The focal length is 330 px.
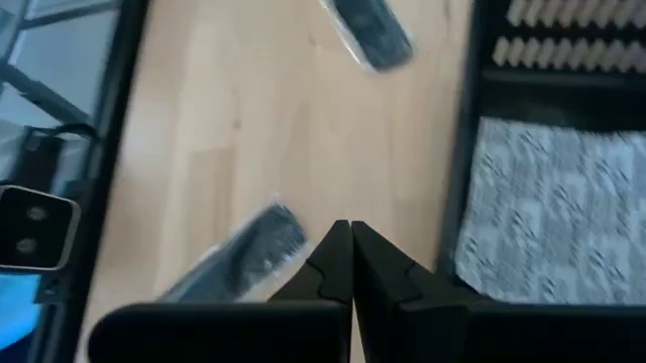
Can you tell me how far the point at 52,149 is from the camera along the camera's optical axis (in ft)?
0.678

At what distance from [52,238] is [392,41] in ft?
0.768

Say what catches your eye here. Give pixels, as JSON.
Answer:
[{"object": "clear crinkly packet", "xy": [264, 252]}]

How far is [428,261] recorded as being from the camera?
160 mm

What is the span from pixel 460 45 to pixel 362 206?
0.368ft

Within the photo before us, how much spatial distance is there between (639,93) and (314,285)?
0.192 meters

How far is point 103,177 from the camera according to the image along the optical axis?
224mm

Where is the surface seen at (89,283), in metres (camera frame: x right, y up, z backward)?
(-0.145, -0.065, -0.203)

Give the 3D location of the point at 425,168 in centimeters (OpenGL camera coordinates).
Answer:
(5.5, 0.6, -17.4)

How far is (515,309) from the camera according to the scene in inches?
1.45

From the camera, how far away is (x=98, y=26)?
277mm

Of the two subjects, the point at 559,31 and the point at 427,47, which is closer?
the point at 559,31

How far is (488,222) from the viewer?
15.6 cm

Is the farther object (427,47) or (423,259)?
(427,47)

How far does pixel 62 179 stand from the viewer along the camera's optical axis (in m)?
0.209

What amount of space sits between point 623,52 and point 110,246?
11.52 inches

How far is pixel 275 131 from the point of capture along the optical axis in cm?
20.4
